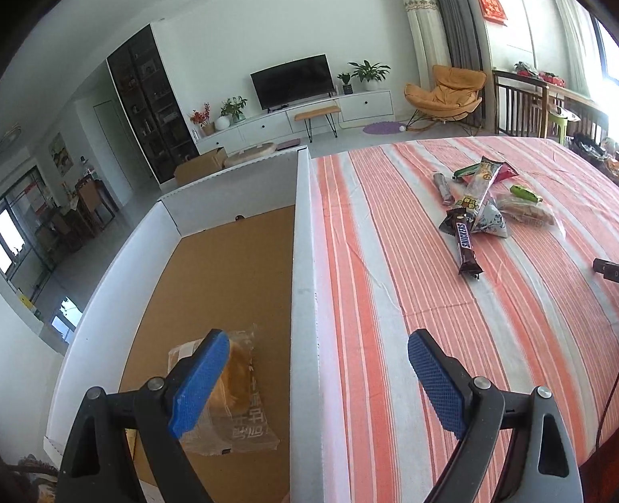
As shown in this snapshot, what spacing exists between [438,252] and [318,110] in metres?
2.48

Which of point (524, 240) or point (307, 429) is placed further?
point (524, 240)

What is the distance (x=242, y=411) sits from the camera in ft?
0.55

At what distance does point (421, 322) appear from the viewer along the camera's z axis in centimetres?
20.9

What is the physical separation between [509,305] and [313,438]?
0.23 metres

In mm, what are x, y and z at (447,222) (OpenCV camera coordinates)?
(183, -41, 290)

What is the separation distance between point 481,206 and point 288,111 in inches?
102.20

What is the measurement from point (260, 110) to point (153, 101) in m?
1.44

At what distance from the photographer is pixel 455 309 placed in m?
0.21

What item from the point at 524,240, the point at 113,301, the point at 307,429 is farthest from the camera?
the point at 113,301

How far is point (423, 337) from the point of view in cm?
9.1

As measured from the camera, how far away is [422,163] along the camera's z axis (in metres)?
0.44

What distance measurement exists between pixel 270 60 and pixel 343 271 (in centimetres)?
288.5

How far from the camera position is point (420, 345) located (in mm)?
90

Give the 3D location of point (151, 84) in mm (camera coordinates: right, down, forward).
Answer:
(-1970, -2091, 2060)

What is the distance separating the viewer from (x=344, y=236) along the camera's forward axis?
33.2cm

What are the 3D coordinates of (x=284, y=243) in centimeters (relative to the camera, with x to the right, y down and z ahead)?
(-3.5, -1.1, 34.1)

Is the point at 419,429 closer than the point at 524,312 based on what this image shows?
Yes

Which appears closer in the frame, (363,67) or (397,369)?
(397,369)

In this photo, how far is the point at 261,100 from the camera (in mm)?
2419

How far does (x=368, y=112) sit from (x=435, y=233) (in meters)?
2.59

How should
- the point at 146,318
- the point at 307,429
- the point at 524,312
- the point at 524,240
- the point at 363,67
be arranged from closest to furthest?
the point at 307,429, the point at 524,312, the point at 524,240, the point at 146,318, the point at 363,67

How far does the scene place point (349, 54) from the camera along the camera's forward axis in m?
2.05
